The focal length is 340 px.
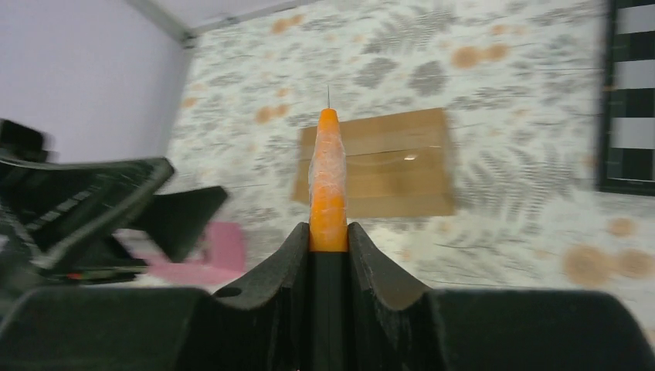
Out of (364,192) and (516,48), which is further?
(516,48)

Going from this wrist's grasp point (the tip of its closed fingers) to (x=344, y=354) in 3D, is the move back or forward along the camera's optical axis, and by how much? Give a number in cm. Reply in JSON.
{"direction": "back", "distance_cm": 5.3}

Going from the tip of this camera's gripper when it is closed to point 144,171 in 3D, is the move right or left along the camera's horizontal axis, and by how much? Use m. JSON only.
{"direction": "left", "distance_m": 0.113}

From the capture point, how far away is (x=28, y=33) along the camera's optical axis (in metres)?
0.587

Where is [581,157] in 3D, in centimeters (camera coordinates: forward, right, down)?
(39.0, 29.6, -3.8)

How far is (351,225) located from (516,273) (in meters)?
0.335

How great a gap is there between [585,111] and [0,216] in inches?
21.64

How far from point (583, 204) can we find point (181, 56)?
0.913 m

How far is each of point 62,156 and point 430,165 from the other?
69.2 cm

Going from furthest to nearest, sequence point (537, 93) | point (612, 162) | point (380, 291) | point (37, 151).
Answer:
1. point (537, 93)
2. point (612, 162)
3. point (37, 151)
4. point (380, 291)

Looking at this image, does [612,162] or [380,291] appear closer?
[380,291]

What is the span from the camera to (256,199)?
0.584 m

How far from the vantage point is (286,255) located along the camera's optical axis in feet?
0.337

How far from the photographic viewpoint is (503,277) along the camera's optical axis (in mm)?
390

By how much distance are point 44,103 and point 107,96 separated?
0.119 m

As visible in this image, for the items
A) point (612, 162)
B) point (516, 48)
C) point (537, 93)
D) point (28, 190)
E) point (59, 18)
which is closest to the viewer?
point (28, 190)

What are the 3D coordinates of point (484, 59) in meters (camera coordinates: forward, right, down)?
(0.475, 0.220, -0.185)

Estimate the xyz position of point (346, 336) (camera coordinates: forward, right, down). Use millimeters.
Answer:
(101, 5, 45)

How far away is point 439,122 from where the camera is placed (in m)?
0.352

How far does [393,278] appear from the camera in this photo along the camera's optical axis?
85 mm

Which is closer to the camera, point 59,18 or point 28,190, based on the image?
point 28,190

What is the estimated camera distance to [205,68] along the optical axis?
0.755m

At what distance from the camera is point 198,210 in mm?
288

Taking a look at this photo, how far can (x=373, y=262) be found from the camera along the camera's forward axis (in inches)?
3.78

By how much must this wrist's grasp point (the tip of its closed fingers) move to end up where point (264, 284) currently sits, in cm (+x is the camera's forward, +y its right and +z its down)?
(-6.9, -1.5, 0.5)

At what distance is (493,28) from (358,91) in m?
0.217

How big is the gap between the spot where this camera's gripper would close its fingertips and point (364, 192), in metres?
0.221
